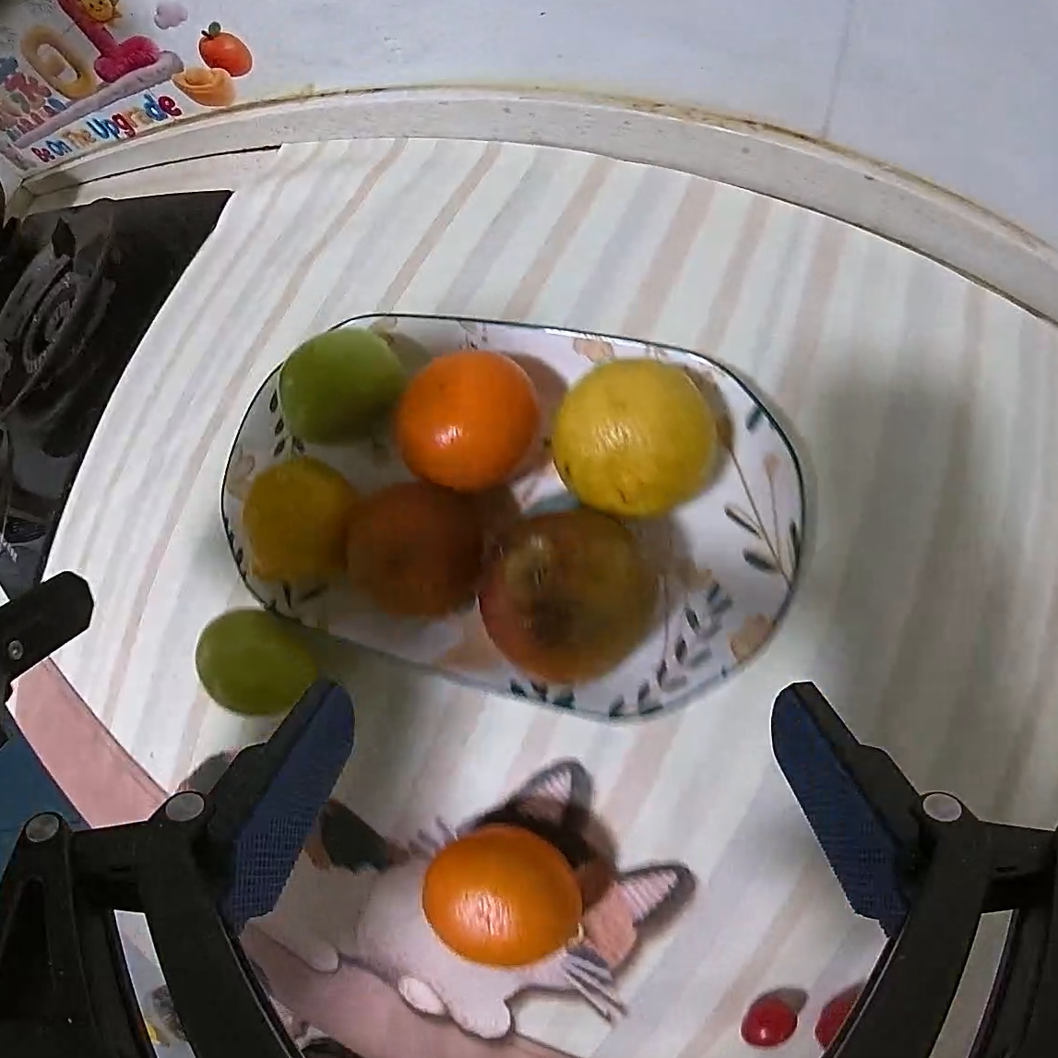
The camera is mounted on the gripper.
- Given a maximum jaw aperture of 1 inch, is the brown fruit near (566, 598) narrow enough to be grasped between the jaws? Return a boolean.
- False
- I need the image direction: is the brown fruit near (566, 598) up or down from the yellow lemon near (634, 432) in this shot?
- Down
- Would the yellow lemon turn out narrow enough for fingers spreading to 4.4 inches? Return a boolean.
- True
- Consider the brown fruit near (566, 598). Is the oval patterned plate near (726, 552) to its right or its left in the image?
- Right
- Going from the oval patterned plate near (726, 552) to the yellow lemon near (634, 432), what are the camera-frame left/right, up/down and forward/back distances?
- Left: 1.7 inches, up: 1.7 inches, back: 1.5 inches
